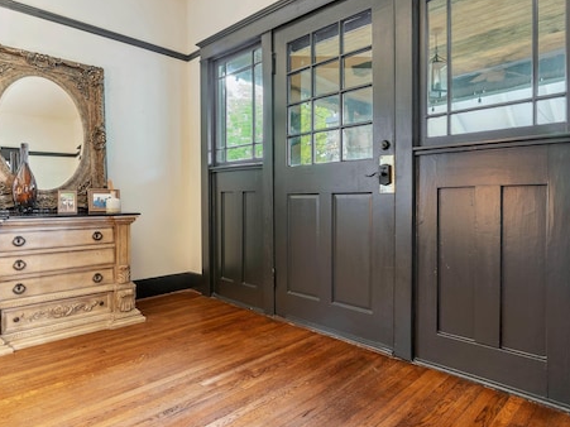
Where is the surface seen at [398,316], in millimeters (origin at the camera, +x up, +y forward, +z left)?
(-591, 2176, -659)

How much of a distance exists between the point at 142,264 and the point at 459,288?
270 cm

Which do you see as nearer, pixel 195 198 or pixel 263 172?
pixel 263 172

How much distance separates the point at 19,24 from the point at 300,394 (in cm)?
321

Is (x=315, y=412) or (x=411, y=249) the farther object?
(x=411, y=249)

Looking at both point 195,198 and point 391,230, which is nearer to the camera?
point 391,230

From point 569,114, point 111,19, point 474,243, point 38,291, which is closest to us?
point 569,114

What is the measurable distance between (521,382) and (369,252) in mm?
966

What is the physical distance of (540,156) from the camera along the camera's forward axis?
5.50 ft

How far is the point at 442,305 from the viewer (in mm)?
2033

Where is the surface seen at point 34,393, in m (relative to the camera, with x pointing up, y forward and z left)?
(-0.85, 1.82, 1.19)

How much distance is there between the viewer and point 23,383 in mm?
1913

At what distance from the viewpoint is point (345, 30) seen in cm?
239

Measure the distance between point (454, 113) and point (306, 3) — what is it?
1.35m

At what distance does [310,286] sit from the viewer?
2.68 metres

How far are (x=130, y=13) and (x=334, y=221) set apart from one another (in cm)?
268

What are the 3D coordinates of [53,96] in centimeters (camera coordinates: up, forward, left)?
(94, 289, 184)

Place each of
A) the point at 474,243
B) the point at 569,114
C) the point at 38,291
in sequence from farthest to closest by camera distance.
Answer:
the point at 38,291
the point at 474,243
the point at 569,114

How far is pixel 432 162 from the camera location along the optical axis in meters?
2.02

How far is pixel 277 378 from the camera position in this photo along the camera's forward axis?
195 centimetres

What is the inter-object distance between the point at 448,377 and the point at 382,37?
6.35 feet

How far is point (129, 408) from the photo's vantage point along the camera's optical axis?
1678 millimetres

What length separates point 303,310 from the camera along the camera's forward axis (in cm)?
272
